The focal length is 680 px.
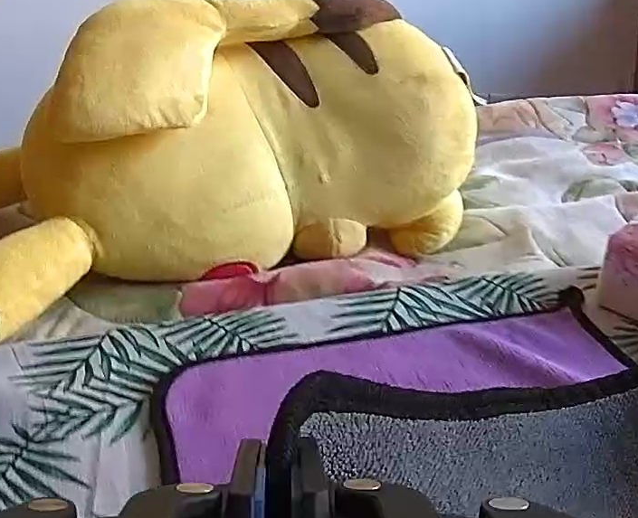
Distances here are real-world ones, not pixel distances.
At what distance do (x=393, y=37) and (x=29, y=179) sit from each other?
1.037 ft

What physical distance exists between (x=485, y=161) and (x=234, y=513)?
73.1cm

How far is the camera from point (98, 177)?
45.4cm

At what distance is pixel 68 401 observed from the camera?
34.3 cm

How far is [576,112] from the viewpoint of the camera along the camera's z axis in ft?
2.940

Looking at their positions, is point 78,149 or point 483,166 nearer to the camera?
point 78,149

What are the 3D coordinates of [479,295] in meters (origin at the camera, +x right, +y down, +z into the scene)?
(0.112, 0.025, 0.462)

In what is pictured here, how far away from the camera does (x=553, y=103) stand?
2.980ft

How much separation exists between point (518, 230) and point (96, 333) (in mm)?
381

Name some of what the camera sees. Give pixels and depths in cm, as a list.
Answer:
- large yellow plush toy (251, 162): 50.1 cm
- towel (576, 469): 20.0 cm

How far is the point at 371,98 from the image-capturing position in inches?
20.71

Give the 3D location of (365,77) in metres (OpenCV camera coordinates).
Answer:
(0.038, -0.146, 0.526)

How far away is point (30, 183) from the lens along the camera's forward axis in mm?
476

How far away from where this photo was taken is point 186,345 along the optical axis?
402mm

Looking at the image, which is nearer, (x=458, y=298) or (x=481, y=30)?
(x=458, y=298)

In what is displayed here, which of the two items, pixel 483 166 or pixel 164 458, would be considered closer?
pixel 164 458

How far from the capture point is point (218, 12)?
49.4 cm

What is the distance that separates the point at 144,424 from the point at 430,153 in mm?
326
